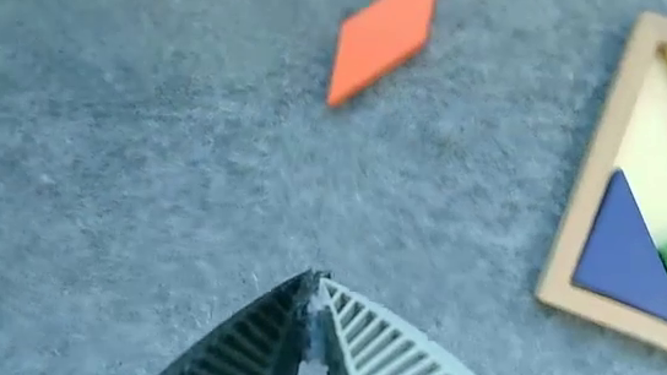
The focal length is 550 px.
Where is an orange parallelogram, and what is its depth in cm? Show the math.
Position in the image: (386, 30)
Opposite edges: (367, 8), (404, 60)
Apparent size = sqrt((404 - 367)^2 + (60 - 8)^2) = 64 px
Actual size: about 2.7 cm
Depth = focal length * actual size / apparent size = 550 * 2.7 / 64 = 23.2 cm
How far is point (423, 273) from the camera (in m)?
0.236
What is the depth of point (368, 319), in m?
0.116
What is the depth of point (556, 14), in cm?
23.2
